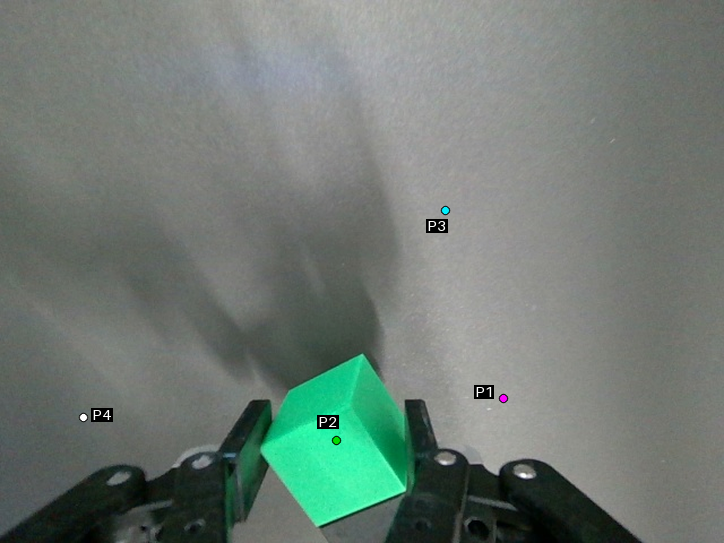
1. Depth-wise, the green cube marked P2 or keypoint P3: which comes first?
That's the green cube marked P2.
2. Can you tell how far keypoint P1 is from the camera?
Its depth is about 19.5 centimetres.
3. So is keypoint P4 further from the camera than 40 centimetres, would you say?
no
